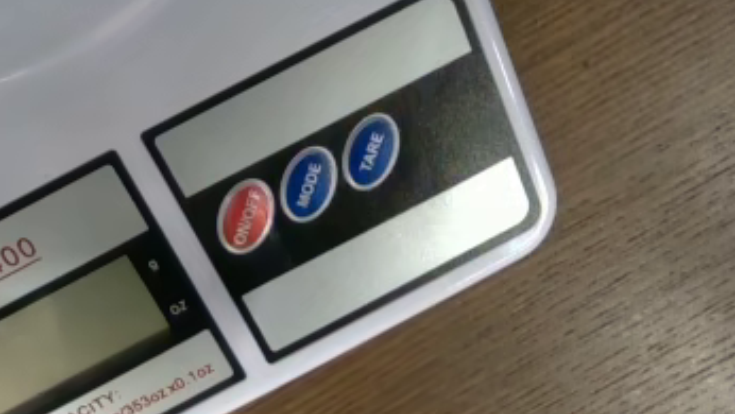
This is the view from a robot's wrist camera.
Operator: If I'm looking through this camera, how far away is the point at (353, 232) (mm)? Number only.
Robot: 146
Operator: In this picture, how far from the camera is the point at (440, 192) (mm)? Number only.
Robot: 149
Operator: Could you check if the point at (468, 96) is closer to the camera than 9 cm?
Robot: No
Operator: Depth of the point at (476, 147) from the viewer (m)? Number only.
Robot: 0.148
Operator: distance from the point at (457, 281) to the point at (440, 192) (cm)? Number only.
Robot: 2.1
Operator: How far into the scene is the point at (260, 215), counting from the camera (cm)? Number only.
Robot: 14.0
